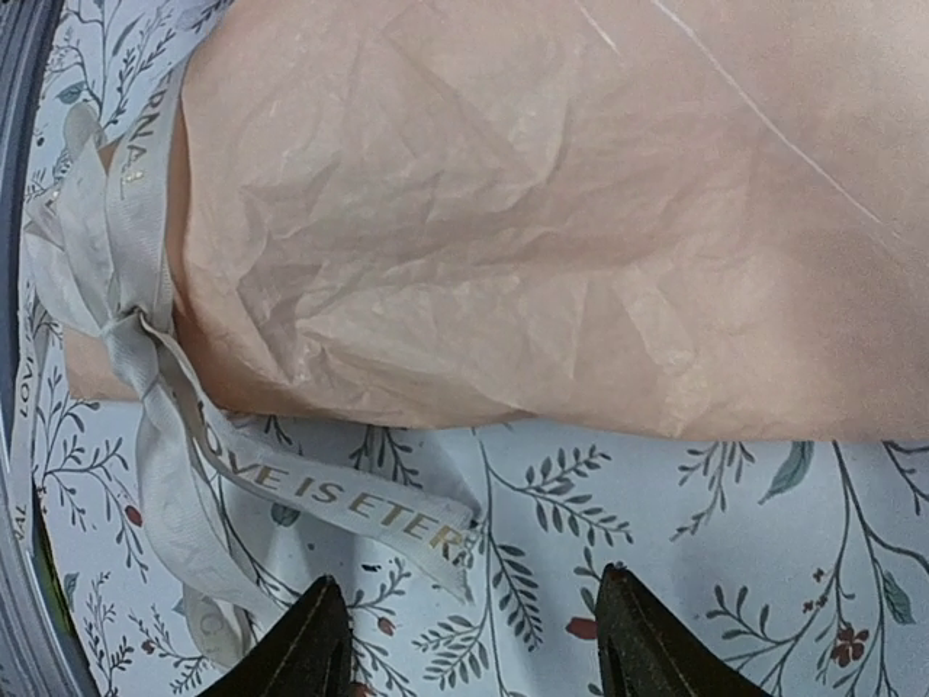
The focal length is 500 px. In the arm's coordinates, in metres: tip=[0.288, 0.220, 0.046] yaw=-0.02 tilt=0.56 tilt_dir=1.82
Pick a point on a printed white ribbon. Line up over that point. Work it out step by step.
Printed white ribbon: pixel (95, 233)
Where the gripper would land: (496, 544)
Gap right in the image ~ -0.104 m
Gap up in the image ~ 0.088 m
Image right, in the arm's axes = (cos(yaw), sin(yaw)) = (cos(-0.02), sin(-0.02)) = (1.000, -0.020)
Image up, in the arm's axes = (-sin(yaw), cos(yaw)) = (0.020, 1.000)
Move = gap right * image right + gap up * image up = -0.104 * (1.000, -0.020) + 0.088 * (0.020, 1.000) = (-0.102, 0.090) m
New position = tip + move = (0.288, 0.220) + (-0.102, 0.090) = (0.186, 0.310) m
Length of the move = sqrt((-0.102)**2 + 0.090**2) = 0.136 m
Lined up to begin with (within 0.02 m)? 0.136 >= 0.02, so no
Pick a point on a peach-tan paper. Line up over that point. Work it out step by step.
Peach-tan paper: pixel (636, 217)
Where the gripper would land: (496, 544)
Gap right in the image ~ 0.035 m
Gap up in the image ~ 0.077 m
Image right, in the arm's axes = (cos(yaw), sin(yaw)) = (cos(-0.02), sin(-0.02)) = (1.000, -0.020)
Image up, in the arm's axes = (-sin(yaw), cos(yaw)) = (0.020, 1.000)
Move = gap right * image right + gap up * image up = 0.035 * (1.000, -0.020) + 0.077 * (0.020, 1.000) = (0.037, 0.076) m
New position = tip + move = (0.288, 0.220) + (0.037, 0.076) = (0.325, 0.296) m
Length of the move = sqrt(0.037**2 + 0.076**2) = 0.085 m
Lined up to begin with (within 0.02 m)? 0.085 >= 0.02, so no
